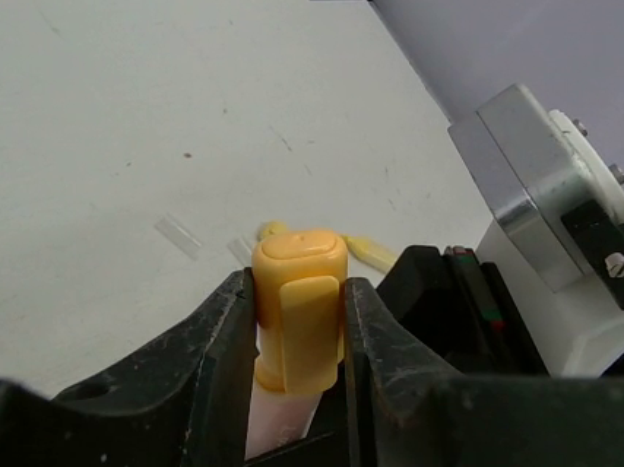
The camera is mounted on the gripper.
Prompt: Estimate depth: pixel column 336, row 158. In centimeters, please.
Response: 61.6cm

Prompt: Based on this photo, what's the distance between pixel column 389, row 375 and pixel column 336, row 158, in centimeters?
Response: 54.3cm

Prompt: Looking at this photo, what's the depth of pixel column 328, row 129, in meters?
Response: 0.631m

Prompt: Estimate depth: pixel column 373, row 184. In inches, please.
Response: 24.6in

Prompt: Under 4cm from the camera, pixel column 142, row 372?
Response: no

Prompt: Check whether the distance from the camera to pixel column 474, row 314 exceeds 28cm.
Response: no

